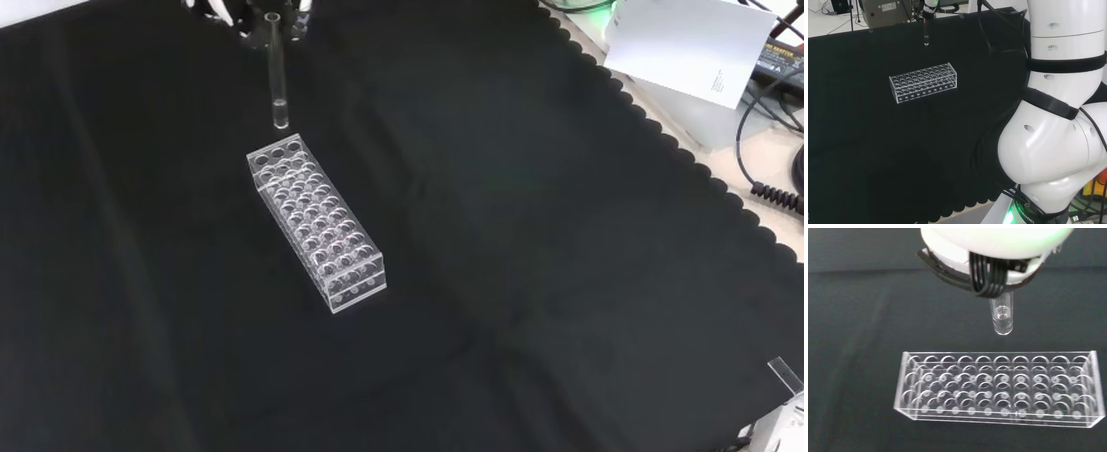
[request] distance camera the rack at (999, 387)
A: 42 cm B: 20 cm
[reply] A
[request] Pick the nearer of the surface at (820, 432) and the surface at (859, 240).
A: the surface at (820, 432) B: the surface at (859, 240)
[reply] A
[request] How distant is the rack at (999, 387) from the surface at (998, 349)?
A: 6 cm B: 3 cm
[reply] A
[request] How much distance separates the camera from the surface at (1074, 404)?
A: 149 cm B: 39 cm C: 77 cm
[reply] B
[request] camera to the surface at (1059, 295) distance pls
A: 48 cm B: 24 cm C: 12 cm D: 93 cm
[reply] A
